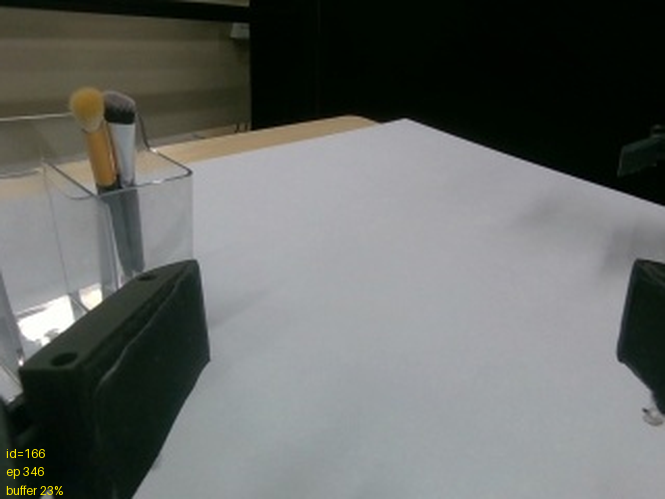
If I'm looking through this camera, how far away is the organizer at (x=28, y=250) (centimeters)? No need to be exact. I'd say 18 cm.
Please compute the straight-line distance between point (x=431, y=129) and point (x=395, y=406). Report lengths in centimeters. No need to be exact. I'd say 54 cm.
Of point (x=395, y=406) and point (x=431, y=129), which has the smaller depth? Point (x=395, y=406) is nearer the lens.
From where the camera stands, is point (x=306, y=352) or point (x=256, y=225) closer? Point (x=306, y=352), it seems.
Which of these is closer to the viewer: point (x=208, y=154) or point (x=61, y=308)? Point (x=61, y=308), it seems.
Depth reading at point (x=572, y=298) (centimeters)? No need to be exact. 34 cm.
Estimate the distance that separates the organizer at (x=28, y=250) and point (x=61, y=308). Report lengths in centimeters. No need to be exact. My estimate is 3 cm.
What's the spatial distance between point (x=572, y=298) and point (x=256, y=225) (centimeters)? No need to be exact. That's roughly 25 cm.
